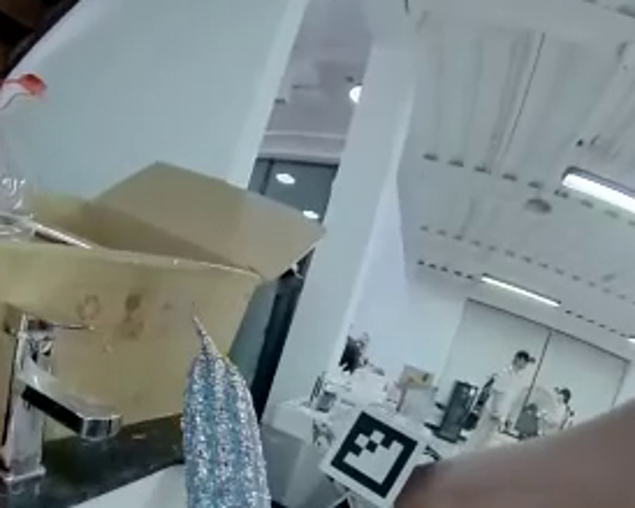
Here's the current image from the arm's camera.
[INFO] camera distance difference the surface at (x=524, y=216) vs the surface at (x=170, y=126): 250.9 centimetres
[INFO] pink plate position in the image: not in this picture
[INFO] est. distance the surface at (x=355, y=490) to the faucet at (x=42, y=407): 26.1 centimetres
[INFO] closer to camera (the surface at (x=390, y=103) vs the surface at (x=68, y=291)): the surface at (x=68, y=291)
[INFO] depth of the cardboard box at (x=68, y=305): 30.7 centimetres
